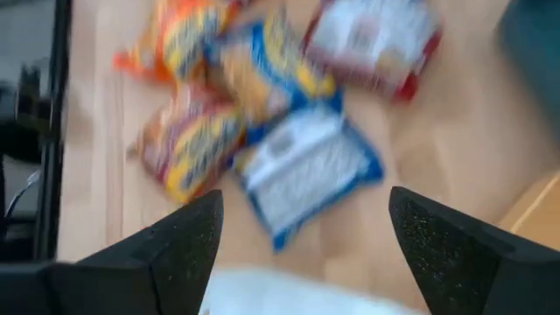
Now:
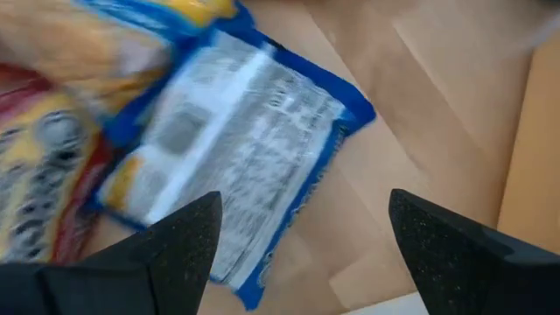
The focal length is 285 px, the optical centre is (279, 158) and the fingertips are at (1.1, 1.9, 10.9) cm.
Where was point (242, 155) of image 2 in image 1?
[304, 169]
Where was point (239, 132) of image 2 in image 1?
[309, 157]
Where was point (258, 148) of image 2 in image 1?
[316, 169]
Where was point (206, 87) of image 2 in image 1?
[302, 129]
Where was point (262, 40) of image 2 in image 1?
[342, 117]
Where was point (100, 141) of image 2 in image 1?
[243, 135]
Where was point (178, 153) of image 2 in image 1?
[275, 155]
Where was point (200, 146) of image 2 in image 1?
[287, 157]
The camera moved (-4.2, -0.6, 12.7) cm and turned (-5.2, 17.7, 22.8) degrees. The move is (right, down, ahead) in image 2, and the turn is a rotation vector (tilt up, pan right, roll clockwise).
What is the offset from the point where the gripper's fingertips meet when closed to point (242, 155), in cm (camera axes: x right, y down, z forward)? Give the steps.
Match in image 1: (304, 169)
Lens distortion: small, but there's too little parallax to triangulate reliably
Depth by eye ≈ 15.1 cm
Right of the camera = (x - centre x) × depth / focal length = (242 - 279) × 15.1 / 285 = -2.0 cm
Down from the camera = (y - centre y) × depth / focal length = (155 - 158) × 15.1 / 285 = -0.2 cm
Offset = (right, down, depth) - fingertips = (-2.0, -0.2, 15.1) - (1.1, 1.9, 10.9) = (-3.1, -2.1, 4.2) cm
Is that point where the fingertips would close? no
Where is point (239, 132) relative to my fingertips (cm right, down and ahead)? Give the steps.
Match in image 1: (309, 157)
Lens distortion: small
With the camera's turn undone = (309, 157) rotated by (5.2, -17.7, -22.8) degrees = (214, 137)
Shift in x = 214 - 239 = -25 px
Pixels from centre = 214 - 279 = -65 px
Depth = (focal length × move right - pixels from centre × move ahead) / shift = (285 × (-4.2) - (-65) × 12.7) / (-25) = (-1197 - (-825.5)) / (-25) = -371.5 / (-25) = 14.9 cm
Right of the camera = (x - centre x) × depth / focal length = (239 - 279) × 14.9 / 285 = -2.1 cm
Down from the camera = (y - centre y) × depth / focal length = (132 - 158) × 14.9 / 285 = -1.4 cm
Offset = (right, down, depth) - fingertips = (-2.1, -1.4, 14.9) - (1.1, 1.9, 10.9) = (-3.2, -3.3, 4.0) cm
Is that point where the fingertips would close? no
